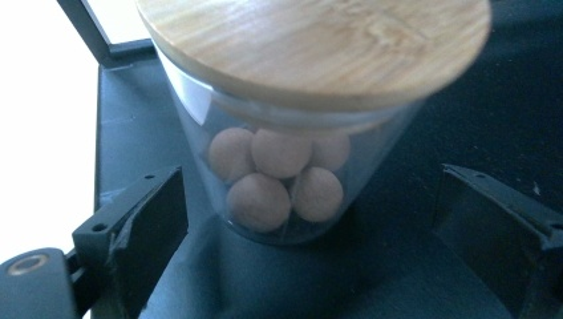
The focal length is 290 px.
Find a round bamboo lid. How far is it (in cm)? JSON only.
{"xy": [336, 56], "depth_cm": 4.5}
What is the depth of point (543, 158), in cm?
14.4
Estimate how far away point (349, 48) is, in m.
0.046
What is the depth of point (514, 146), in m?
0.147
